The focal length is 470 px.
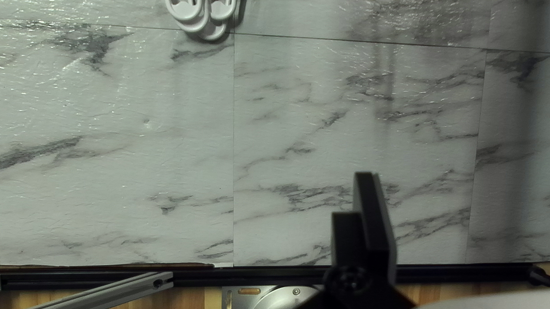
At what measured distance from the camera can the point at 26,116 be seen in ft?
1.807

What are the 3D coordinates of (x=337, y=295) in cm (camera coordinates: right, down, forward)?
(1.3, 3.0, 9.7)

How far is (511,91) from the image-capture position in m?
0.595

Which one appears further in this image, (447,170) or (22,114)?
(447,170)

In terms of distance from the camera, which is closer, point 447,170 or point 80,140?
point 80,140

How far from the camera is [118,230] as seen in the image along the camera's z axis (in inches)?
22.60

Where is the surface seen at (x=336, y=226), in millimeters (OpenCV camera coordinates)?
(17, 20, 129)

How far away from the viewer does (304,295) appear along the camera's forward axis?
570 mm

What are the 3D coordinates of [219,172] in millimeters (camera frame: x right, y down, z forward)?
(-66, 22, 576)

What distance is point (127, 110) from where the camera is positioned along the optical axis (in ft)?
1.834

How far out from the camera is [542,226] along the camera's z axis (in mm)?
620

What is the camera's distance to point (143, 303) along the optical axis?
1.932 feet

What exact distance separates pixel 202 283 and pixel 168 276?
1.69 inches

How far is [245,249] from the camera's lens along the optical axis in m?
0.589

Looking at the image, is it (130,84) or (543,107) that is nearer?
(130,84)

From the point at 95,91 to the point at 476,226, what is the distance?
19.76 inches

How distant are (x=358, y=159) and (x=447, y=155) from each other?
11.8 centimetres

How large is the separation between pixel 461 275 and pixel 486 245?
55 millimetres

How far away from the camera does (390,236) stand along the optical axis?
0.110 m

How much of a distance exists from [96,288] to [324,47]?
1.222 ft

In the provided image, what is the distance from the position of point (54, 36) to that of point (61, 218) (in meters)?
0.204
